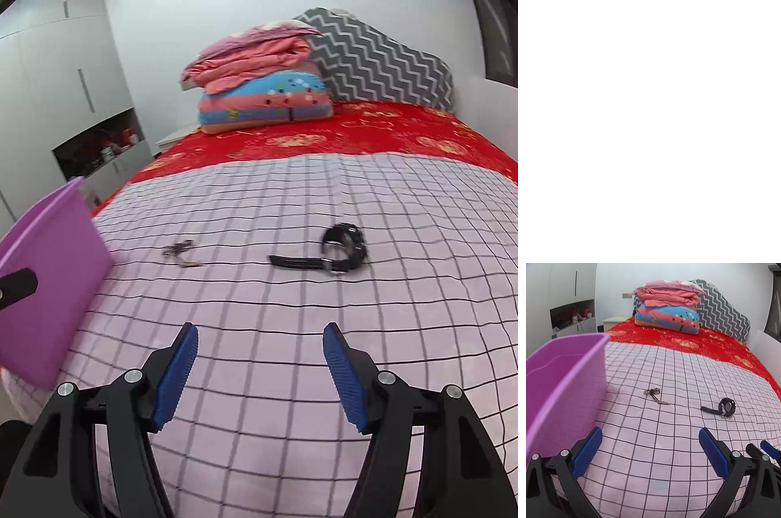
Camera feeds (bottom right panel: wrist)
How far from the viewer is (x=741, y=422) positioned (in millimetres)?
350

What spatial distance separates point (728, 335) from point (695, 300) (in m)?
0.927

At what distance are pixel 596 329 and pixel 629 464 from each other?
8.216 ft

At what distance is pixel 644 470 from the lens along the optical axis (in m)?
0.226

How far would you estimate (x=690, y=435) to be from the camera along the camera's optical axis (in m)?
0.306

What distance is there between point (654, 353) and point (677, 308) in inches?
26.28

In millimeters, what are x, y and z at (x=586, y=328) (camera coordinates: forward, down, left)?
(1702, -1133, 1193)

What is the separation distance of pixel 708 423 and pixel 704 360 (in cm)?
44.9

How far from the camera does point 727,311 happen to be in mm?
1221

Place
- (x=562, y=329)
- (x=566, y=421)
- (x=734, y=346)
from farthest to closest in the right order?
(x=562, y=329)
(x=734, y=346)
(x=566, y=421)

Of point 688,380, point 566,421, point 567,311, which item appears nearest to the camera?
point 566,421

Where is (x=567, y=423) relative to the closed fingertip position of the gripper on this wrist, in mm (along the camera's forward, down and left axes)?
(29, 16, 141)

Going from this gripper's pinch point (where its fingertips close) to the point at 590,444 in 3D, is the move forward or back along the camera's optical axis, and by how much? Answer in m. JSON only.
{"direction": "back", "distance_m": 0.049}

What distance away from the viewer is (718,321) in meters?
1.365

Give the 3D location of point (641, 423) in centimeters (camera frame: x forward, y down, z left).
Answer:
(31.5, 8.8, 3.2)

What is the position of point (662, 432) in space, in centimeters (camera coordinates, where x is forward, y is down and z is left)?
(30.4, 11.2, -2.4)

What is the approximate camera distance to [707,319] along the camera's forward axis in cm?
138.9

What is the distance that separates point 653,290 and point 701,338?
659mm

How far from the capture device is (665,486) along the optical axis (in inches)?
7.95

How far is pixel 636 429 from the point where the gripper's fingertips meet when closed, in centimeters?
18.5

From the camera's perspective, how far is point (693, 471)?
9.03 inches

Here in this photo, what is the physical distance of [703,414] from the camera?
0.365 metres

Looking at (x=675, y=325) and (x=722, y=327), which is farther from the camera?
(x=722, y=327)

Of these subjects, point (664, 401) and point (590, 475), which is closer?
point (590, 475)

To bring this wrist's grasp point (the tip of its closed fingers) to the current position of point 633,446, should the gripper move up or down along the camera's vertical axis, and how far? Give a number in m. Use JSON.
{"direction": "down", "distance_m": 0.095}

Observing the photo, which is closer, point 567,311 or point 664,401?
point 664,401

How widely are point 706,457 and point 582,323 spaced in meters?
2.294
